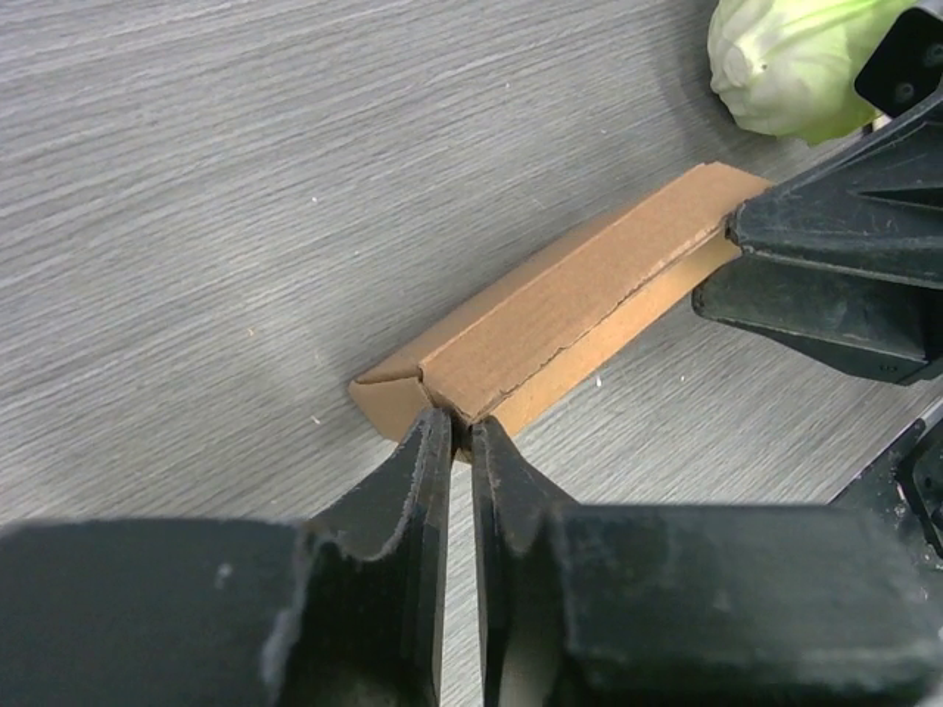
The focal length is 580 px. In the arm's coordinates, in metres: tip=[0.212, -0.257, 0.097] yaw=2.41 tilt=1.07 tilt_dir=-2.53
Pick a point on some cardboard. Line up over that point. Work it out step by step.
Cardboard: pixel (532, 335)
Where the gripper would land: (460, 427)
Error right in the picture ≈ 0.018 m
Error up in the picture ≈ 0.025 m
Picture right, in the arm's axes = (cos(yaw), sin(yaw)) = (cos(2.41), sin(2.41)) = (-0.744, 0.668)
Picture up, in the arm's axes = (-sin(yaw), cos(yaw)) = (-0.668, -0.744)
Move = error right × picture right + error up × picture up = 0.018 × (-0.744, 0.668) + 0.025 × (-0.668, -0.744) = (-0.030, -0.007) m
Goal = tip + move = (0.212, -0.257) + (-0.030, -0.007) = (0.182, -0.264) m
Distance to move = √((-0.030)² + (-0.007)²) = 0.031 m
Lined up to begin with (within 0.02 m)? 0.031 ≥ 0.02, so no
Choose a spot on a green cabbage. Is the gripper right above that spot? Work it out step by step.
Green cabbage: pixel (787, 58)
Where the gripper would land: (460, 427)
Error right in the picture ≈ 0.168 m
Error up in the picture ≈ 0.167 m
Picture right, in the arm's axes = (cos(yaw), sin(yaw)) = (cos(2.41), sin(2.41)) = (-0.744, 0.668)
Picture up, in the arm's axes = (-sin(yaw), cos(yaw)) = (-0.668, -0.744)
Move = error right × picture right + error up × picture up = 0.168 × (-0.744, 0.668) + 0.167 × (-0.668, -0.744) = (-0.237, -0.012) m
Goal = tip + move = (0.212, -0.257) + (-0.237, -0.012) = (-0.025, -0.269) m
Distance to move = √((-0.237)² + (-0.012)²) = 0.237 m
Lined up (within 0.02 m)? 0.237 ≥ 0.02, so no
